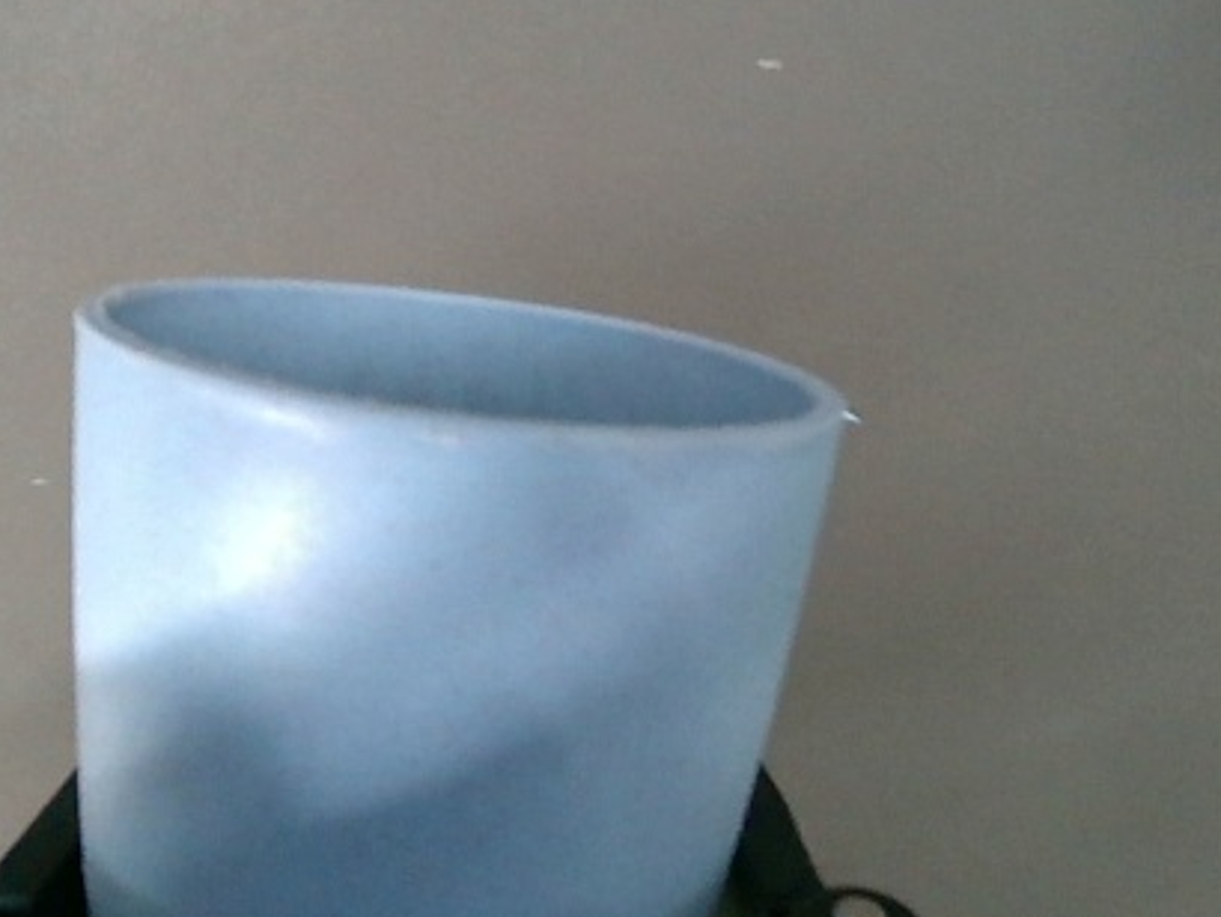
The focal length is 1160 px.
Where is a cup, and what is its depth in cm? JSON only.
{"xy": [445, 567], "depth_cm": 9.0}
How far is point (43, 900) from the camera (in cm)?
12.1
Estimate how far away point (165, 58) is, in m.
0.464
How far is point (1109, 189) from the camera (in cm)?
40.4
